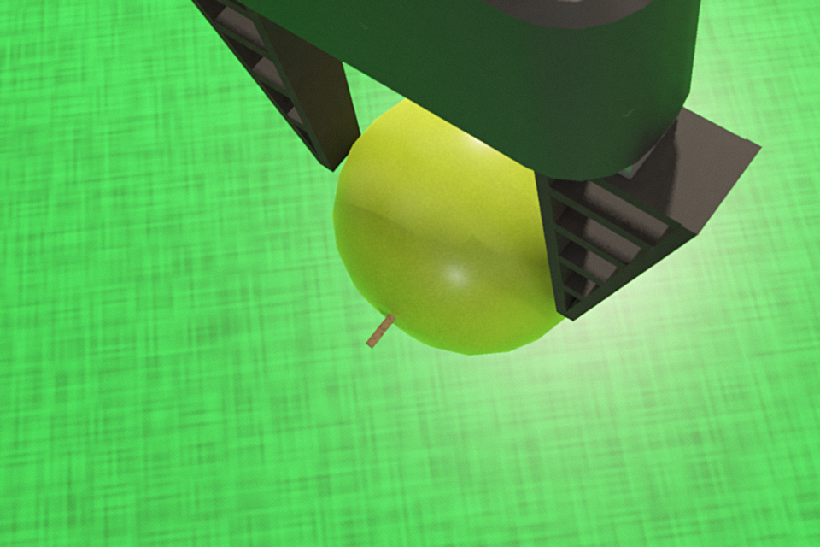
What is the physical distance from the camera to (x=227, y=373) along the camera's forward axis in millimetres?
513

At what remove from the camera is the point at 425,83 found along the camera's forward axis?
8.72 inches

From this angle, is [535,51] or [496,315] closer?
[535,51]

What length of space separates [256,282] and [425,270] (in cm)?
23.3

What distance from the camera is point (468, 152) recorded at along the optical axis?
308 mm

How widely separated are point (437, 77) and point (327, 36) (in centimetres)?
2.9

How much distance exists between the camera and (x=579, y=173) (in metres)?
0.218

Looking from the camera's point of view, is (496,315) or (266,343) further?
(266,343)

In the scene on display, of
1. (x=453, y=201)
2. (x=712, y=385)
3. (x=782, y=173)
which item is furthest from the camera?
(x=782, y=173)

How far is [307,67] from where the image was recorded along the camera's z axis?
1.004 feet

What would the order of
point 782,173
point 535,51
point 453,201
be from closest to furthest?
point 535,51 < point 453,201 < point 782,173

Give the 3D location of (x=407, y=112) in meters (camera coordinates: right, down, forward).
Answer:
(-0.001, -0.042, 0.323)

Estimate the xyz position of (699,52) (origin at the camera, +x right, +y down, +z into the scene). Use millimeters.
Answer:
(137, -105, 586)

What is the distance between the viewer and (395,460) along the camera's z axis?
0.494 metres

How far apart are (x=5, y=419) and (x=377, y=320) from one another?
15.8 cm

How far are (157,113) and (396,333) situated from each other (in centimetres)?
16.1

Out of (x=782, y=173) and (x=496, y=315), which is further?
(x=782, y=173)

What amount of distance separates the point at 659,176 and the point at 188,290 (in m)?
0.336

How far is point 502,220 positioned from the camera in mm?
306

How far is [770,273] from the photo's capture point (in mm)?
530

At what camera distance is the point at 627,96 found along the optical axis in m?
0.199

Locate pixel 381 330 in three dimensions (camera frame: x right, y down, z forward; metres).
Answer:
(-0.008, 0.015, 0.331)
